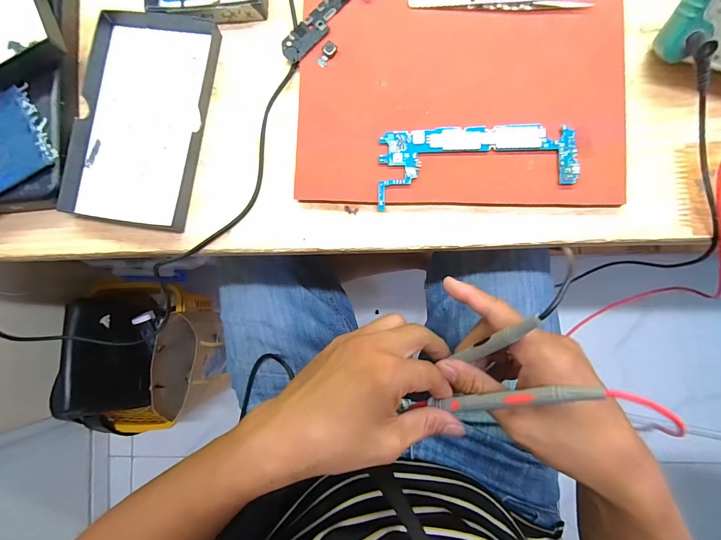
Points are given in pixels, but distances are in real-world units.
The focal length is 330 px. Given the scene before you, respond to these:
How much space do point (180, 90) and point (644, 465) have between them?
1.447 feet

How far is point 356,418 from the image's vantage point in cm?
18.6

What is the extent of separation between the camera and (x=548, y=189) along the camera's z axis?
9.86 inches

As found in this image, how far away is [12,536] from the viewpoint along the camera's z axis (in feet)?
2.643

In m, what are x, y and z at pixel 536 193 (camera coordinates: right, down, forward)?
(0.129, -0.056, 0.250)

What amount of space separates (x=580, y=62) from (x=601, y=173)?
0.086 m

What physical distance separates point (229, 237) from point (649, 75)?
1.151 feet

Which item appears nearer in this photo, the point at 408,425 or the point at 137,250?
the point at 408,425

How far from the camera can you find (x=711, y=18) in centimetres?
22.2

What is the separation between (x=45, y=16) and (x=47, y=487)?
1.135m

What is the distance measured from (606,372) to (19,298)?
143.8 cm

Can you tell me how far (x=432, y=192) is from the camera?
25.5cm

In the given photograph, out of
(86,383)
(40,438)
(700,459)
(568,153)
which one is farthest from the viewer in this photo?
(700,459)

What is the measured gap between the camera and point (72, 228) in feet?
0.931

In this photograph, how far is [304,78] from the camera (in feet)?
0.900

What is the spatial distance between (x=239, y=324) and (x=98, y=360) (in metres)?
0.571

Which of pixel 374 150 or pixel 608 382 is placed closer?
pixel 374 150

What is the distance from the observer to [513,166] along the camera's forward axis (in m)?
0.253

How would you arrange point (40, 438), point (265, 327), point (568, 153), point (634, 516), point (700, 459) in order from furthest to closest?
1. point (700, 459)
2. point (40, 438)
3. point (265, 327)
4. point (568, 153)
5. point (634, 516)

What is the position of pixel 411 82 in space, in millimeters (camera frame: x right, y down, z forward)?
(40, -148, 269)

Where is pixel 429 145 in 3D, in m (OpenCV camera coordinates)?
(0.052, -0.095, 0.259)

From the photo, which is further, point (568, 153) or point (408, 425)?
point (568, 153)

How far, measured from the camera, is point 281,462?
0.189 metres
